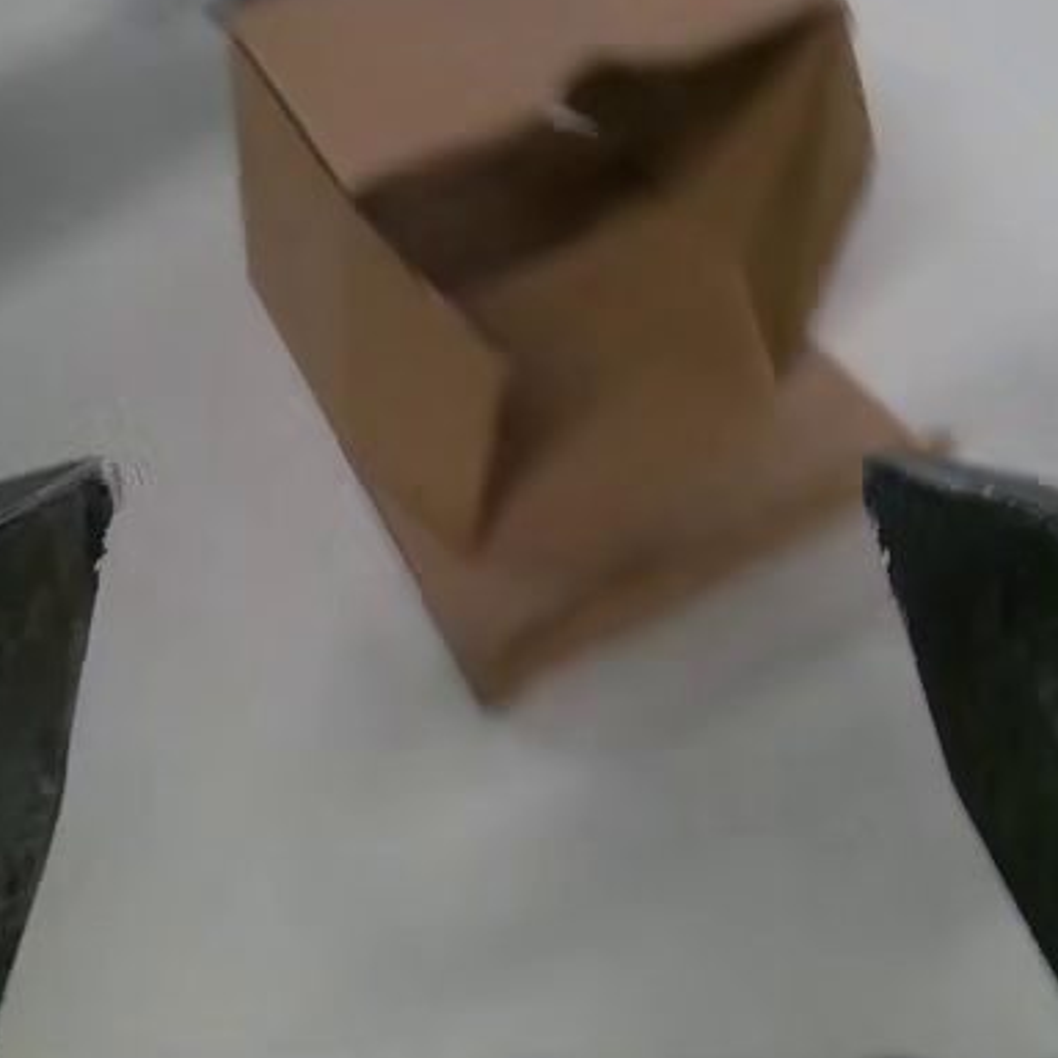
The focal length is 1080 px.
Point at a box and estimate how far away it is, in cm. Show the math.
Location: (560, 70)
Opposite edges: (312, 387), (861, 89)
Size in the image = √((861 − 312)² + (387 − 89)²) = 625 px
Real size ≈ 12.9 cm
Depth = focal length × real size / size in the image = 1080 × 12.9 / 625 = 22.3 cm
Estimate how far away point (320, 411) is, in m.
0.246
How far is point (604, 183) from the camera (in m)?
0.265
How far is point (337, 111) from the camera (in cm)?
20.6
